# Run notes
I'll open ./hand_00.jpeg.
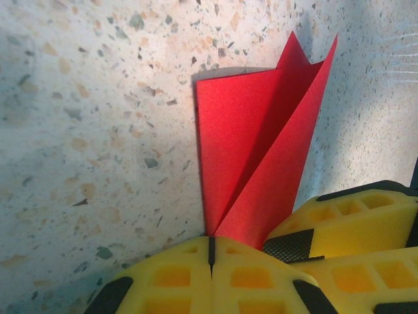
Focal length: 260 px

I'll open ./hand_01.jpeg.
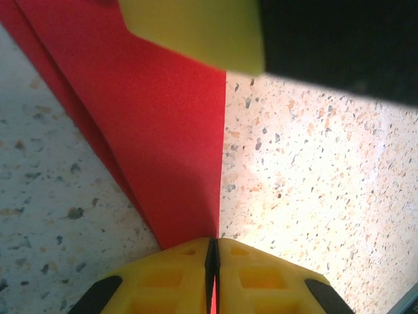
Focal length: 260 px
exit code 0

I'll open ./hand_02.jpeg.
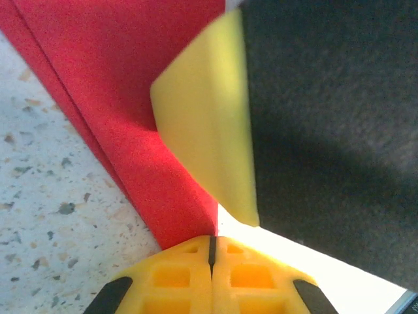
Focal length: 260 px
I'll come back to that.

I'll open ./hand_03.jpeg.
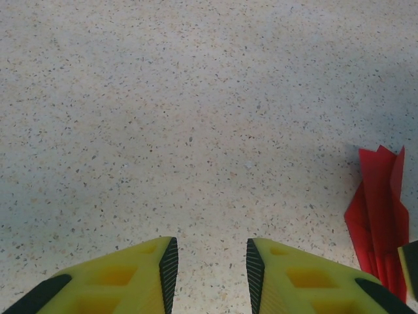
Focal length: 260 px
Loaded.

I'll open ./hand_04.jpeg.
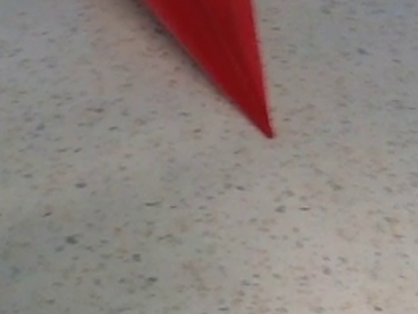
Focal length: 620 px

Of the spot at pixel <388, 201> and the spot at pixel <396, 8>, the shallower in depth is the spot at pixel <388, 201>.
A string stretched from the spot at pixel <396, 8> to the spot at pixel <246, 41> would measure 10.9 cm.
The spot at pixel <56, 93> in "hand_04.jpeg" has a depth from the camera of 29.7 cm.
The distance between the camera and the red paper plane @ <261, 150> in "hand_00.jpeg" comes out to 10.1 cm.
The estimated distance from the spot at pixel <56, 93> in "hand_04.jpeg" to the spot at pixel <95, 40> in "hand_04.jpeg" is 3.8 cm.
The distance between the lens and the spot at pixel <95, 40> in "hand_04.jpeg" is 31.5 cm.
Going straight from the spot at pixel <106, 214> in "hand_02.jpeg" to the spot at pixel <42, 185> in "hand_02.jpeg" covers 1.8 cm.
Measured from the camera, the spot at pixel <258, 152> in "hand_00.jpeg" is 10.0 cm away.
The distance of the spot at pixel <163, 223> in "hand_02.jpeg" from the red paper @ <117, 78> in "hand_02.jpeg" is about 4.4 cm.
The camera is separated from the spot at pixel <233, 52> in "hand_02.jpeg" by 3.4 cm.
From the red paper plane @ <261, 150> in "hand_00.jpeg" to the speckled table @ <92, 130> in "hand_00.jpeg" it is 6.5 cm.
